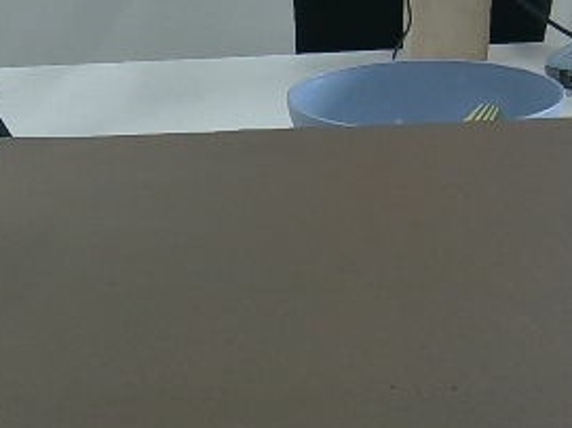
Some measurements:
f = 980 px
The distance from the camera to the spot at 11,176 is 574 millimetres.
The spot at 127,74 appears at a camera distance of 1244 millimetres.
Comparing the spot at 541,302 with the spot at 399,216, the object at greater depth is the spot at 399,216.
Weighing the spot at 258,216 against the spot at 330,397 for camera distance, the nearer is the spot at 330,397.
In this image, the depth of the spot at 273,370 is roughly 358 millimetres.
